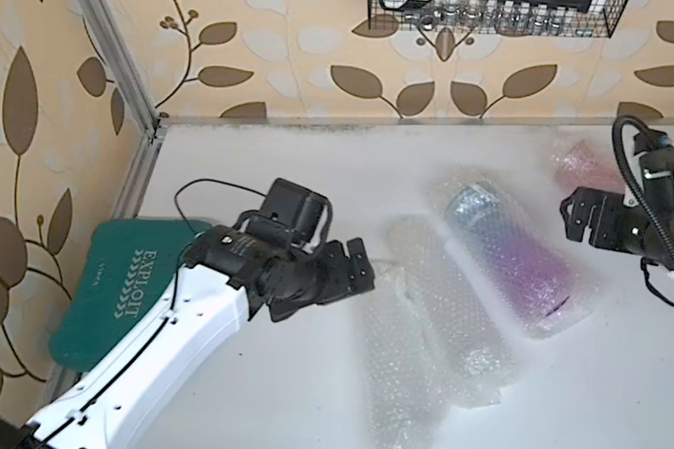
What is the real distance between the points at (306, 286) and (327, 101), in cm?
62.8
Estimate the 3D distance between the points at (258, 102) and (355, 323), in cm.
52.1
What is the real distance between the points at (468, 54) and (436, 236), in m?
0.346
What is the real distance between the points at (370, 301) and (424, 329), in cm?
9.1
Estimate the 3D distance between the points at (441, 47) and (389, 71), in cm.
11.3
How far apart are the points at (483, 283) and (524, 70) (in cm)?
43.1
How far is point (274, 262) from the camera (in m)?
0.573
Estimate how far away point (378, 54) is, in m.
1.145
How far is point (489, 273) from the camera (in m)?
0.948
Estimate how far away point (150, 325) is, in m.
0.495
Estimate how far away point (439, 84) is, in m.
1.198
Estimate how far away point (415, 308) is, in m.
0.909
